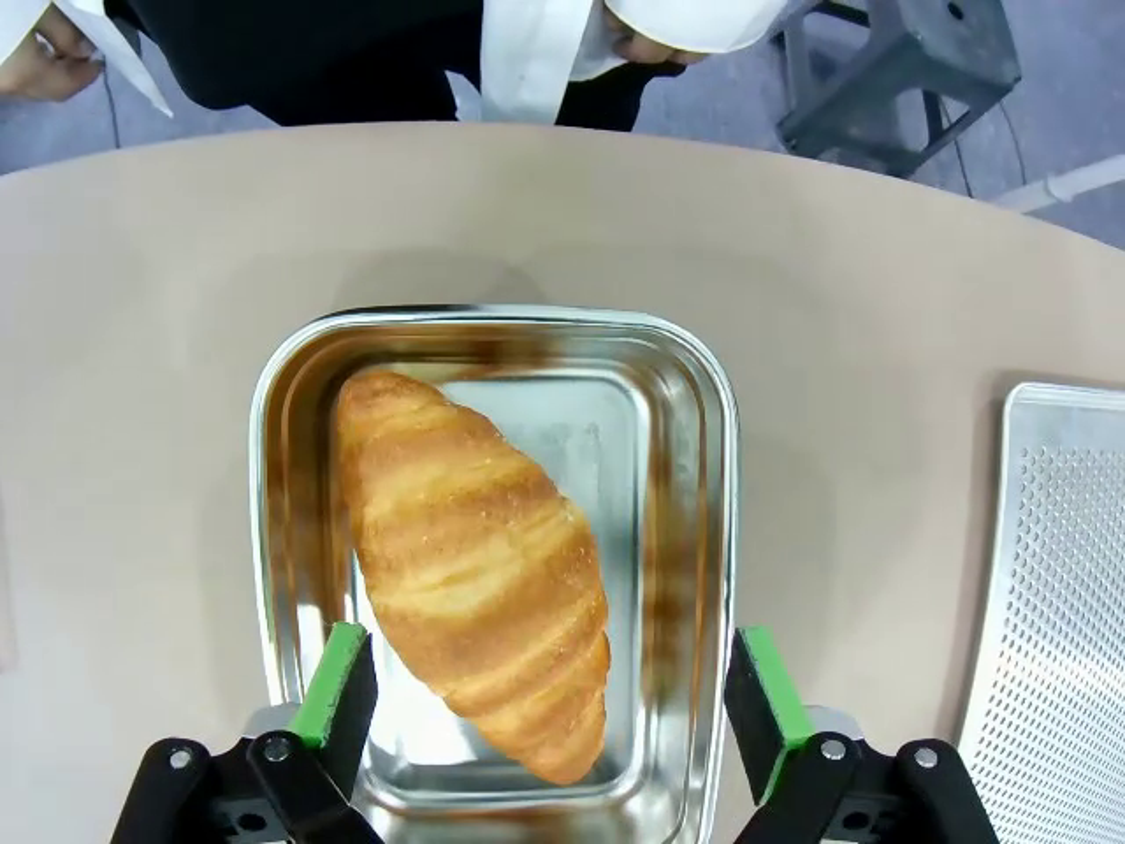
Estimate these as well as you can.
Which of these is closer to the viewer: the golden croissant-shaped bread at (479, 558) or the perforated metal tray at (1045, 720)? The nearer one is the golden croissant-shaped bread.
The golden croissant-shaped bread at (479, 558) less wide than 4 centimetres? No.
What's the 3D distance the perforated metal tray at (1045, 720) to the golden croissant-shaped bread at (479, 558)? roughly 325 millimetres
